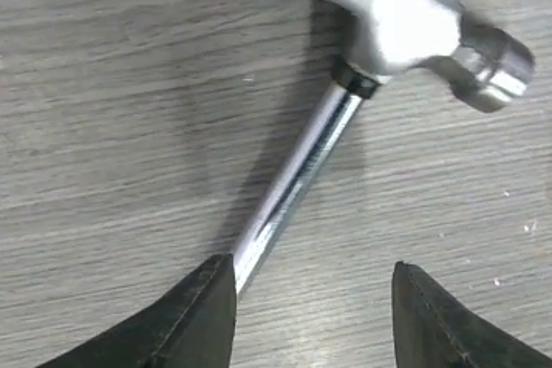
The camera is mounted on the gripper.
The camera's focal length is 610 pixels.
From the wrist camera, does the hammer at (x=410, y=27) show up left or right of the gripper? For the hammer at (x=410, y=27), it's right.
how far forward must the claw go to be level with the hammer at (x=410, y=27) Roughly 3.7 cm ahead of the tips.
